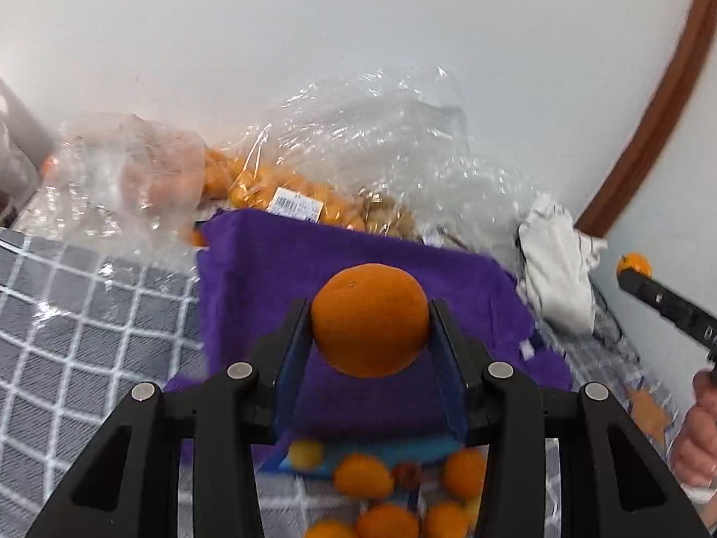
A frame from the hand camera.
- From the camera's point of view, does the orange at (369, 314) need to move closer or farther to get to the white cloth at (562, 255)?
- Farther.
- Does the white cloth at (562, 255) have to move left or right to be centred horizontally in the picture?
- Left.
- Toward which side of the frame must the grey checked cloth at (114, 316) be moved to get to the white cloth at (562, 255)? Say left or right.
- Right.
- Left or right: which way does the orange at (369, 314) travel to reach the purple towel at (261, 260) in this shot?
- Left.
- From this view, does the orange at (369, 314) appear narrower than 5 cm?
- Yes.
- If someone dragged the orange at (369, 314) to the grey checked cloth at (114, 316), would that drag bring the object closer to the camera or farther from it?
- Farther.
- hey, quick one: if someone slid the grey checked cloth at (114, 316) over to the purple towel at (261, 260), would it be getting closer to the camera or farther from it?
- Farther.
